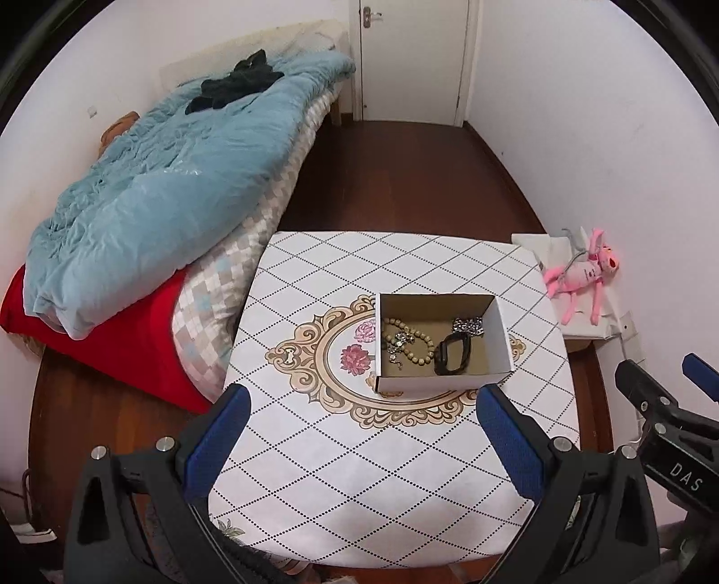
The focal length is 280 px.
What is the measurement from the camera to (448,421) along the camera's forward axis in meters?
0.35

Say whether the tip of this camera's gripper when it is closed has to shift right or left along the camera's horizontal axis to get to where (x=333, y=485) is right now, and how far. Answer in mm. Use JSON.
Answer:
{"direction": "left", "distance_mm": 36}

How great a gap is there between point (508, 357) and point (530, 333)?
0.14m

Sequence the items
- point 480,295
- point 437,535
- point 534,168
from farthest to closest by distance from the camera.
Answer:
1. point 534,168
2. point 480,295
3. point 437,535

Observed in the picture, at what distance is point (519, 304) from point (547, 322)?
67mm

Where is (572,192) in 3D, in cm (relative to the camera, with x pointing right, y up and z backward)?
(87.4, 47.1, -82.4)

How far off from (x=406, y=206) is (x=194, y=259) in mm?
1068

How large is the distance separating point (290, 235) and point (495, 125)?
5.631 ft

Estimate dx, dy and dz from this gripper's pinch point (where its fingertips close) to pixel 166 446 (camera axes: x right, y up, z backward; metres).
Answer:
(-0.060, -0.009, 0.069)

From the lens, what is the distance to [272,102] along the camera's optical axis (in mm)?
734

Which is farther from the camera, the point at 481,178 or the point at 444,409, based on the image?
the point at 481,178

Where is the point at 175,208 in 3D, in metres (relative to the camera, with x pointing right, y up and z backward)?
(-0.332, 0.174, -0.391)

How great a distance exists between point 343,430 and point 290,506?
0.438 ft

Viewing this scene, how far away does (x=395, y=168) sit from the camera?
148.3 cm

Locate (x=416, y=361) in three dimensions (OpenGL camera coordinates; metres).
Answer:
(0.080, -0.081, -0.390)

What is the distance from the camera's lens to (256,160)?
0.52 m

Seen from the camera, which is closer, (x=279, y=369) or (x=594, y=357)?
(x=279, y=369)

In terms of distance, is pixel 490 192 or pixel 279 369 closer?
pixel 279 369

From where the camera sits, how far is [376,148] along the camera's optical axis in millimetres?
1628

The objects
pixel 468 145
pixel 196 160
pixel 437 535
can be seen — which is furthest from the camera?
pixel 468 145

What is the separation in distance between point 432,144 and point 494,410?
205.4cm

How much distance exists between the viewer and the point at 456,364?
390mm

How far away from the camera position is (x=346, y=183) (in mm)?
1393

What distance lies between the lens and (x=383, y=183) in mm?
1396

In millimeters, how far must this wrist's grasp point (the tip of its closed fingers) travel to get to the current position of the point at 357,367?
269

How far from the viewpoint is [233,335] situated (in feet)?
1.53

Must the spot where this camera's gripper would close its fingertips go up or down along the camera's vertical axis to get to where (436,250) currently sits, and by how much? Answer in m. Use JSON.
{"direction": "up", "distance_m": 0.141}
